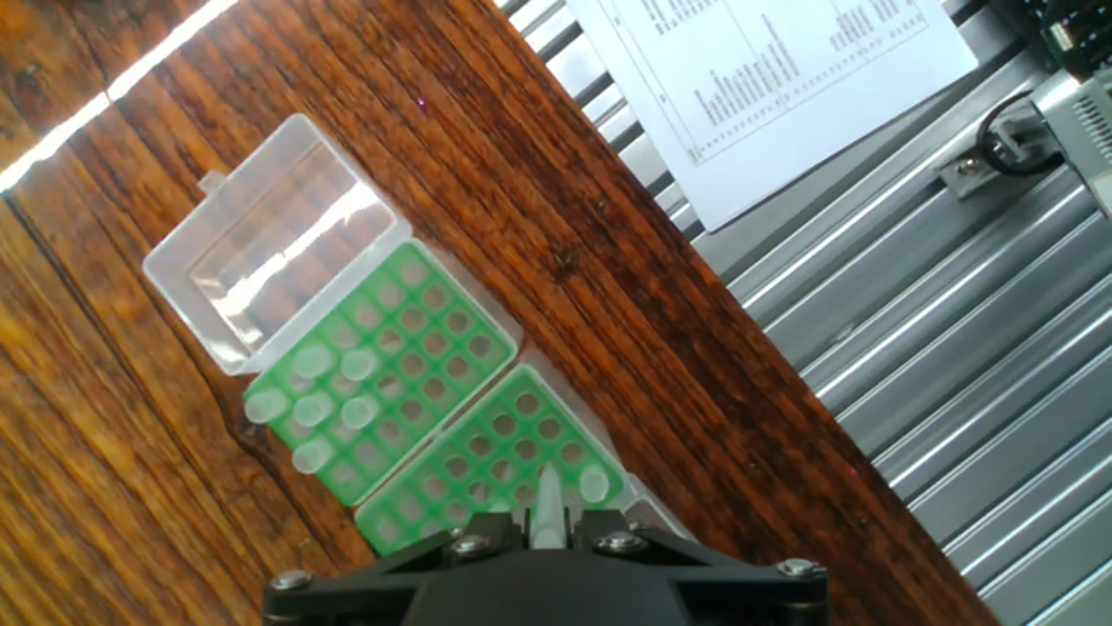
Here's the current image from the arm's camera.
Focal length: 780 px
In a vertically flipped version of this photo, is the lid on the right or left?
Answer: left
If this photo were mirrored left to right, would the lid end up on the right half?
Answer: yes
